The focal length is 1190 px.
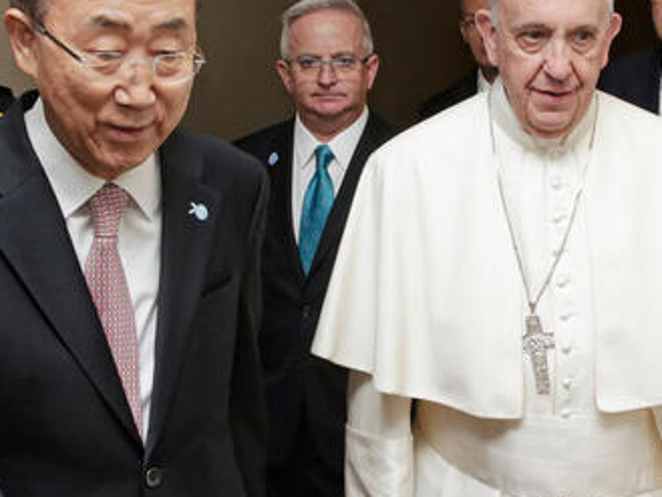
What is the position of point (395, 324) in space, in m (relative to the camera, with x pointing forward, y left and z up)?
(2.36, -0.13, -0.15)

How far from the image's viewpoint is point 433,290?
232 cm

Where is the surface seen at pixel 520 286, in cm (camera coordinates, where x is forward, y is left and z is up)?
(227, -36, -7)

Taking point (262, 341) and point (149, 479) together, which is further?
point (262, 341)

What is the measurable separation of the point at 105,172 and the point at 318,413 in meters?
1.58

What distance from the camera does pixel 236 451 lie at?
6.98 feet

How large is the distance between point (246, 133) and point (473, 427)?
199cm

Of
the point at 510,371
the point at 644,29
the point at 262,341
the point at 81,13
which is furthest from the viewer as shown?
the point at 644,29

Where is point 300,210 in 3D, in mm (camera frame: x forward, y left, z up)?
(3314, 79, 103)

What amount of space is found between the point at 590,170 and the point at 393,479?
0.75m

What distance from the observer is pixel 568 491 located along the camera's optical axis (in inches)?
89.5

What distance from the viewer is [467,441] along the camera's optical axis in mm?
2403

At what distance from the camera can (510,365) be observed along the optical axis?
2241mm

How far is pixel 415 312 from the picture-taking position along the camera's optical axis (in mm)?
2341

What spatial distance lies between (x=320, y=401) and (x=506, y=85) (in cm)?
120

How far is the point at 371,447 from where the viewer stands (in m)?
2.46

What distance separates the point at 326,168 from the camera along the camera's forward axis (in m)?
3.29

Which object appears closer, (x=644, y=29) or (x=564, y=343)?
(x=564, y=343)

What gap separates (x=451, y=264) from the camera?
7.62 feet

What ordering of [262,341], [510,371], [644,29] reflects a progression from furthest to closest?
[644,29]
[262,341]
[510,371]

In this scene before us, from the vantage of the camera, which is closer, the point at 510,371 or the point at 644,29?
the point at 510,371

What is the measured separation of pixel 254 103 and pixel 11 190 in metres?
2.46

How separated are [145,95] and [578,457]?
3.72ft
